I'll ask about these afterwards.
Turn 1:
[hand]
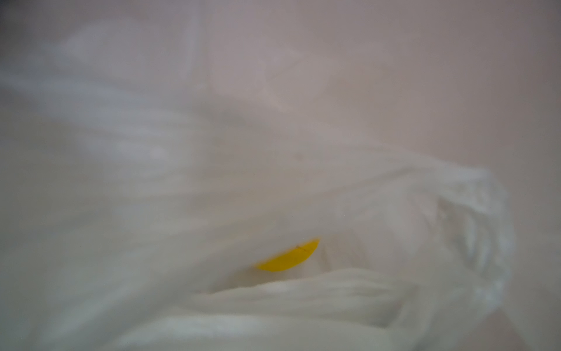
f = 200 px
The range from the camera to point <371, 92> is 295 mm.
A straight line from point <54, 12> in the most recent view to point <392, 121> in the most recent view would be 436 mm long.
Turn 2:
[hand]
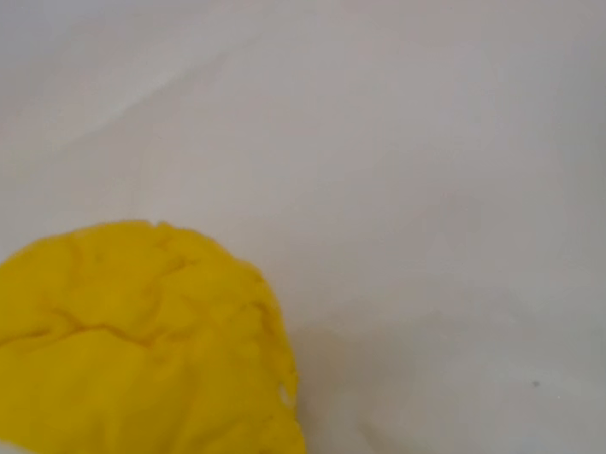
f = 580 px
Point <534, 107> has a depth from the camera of 159 mm.
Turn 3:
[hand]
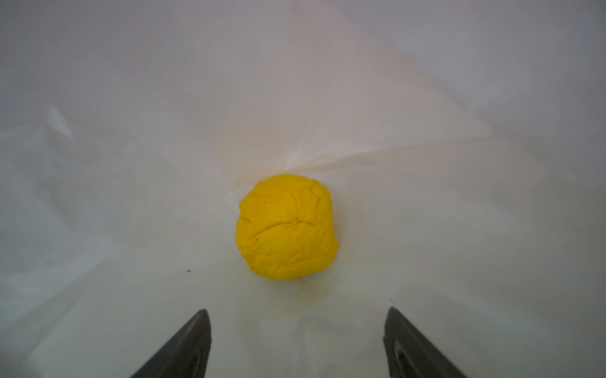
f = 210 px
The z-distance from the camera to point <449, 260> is 131 mm.
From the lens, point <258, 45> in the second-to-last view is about 262 mm away.
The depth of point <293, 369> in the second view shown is 126 mm.
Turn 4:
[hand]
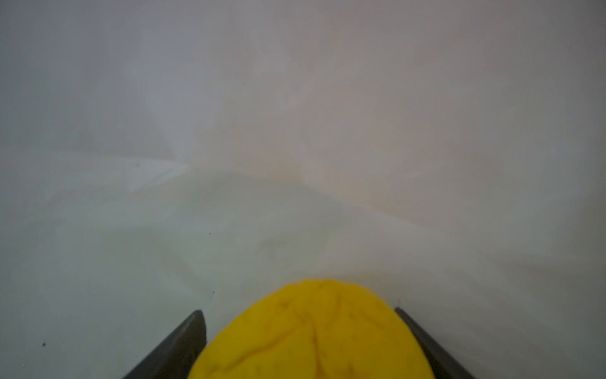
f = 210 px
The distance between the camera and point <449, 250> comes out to 108 mm.
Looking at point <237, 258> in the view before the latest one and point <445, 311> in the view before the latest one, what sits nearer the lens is point <445, 311> in the view before the latest one.
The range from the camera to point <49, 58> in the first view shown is 207 mm.
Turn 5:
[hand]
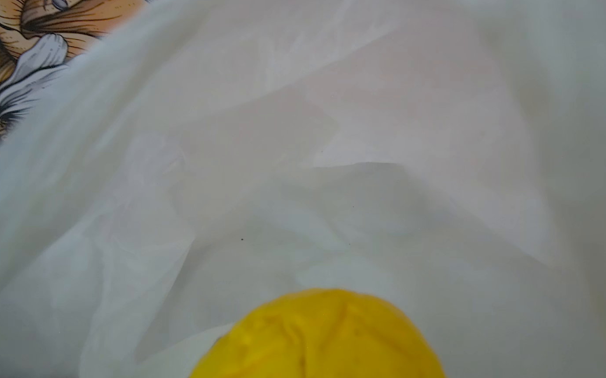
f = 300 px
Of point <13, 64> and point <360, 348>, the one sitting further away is point <13, 64>.
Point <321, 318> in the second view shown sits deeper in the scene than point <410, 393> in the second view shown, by 26 mm.
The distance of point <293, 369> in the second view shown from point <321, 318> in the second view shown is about 25 mm.
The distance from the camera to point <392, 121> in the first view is 280 mm.
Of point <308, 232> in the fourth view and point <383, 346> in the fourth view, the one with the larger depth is point <308, 232> in the fourth view.
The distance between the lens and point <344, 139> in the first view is 243 mm.
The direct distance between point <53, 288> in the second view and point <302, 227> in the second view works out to 72 mm.
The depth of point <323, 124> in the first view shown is 248 mm.
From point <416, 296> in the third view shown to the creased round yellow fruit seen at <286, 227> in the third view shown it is 87 mm.
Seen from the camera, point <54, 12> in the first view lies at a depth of 227 mm.
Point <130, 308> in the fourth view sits 139 mm from the camera.
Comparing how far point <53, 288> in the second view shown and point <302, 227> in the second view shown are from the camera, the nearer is point <53, 288> in the second view shown.
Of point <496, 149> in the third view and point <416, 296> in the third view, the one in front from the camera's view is point <416, 296> in the third view.
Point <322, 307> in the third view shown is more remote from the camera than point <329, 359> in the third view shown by 20 mm.
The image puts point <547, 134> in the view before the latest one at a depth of 125 mm.
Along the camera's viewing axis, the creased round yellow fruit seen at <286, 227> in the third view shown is 143 mm out.
